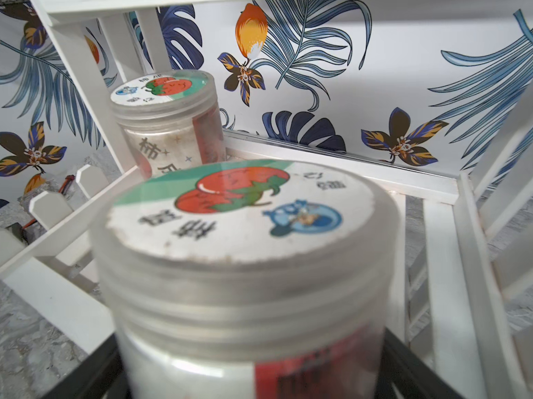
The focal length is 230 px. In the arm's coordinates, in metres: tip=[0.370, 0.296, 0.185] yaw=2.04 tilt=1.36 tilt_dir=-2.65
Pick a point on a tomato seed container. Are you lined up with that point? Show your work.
Tomato seed container: at (165, 106)
Where the gripper would land if lowered straight down: (260, 353)
Gap right in the image ≈ -0.060 m
Gap up in the image ≈ 0.113 m
Image right, in the arm's axes = (cos(yaw), sin(yaw)) = (cos(2.04), sin(2.04)) = (-0.452, 0.892)
Image up, in the arm's axes = (-sin(yaw), cos(yaw)) = (-0.892, -0.452)
Move = gap right × image right + gap up × image up = -0.060 × (-0.452, 0.892) + 0.113 × (-0.892, -0.452) = (-0.074, -0.105) m
Target = tip + move = (0.370, 0.296) + (-0.074, -0.105) = (0.296, 0.191) m
Length of the move = √((-0.074)² + (-0.105)²) = 0.128 m
Lined up (within 0.02 m)? 0.128 ≥ 0.02, so no
